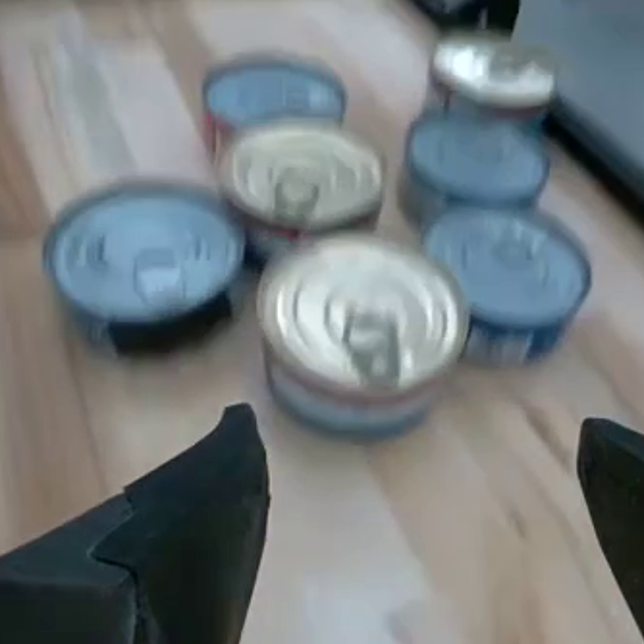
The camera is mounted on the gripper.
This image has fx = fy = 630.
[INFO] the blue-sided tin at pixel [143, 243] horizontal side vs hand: left
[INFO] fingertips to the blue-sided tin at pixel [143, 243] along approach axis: 18 cm
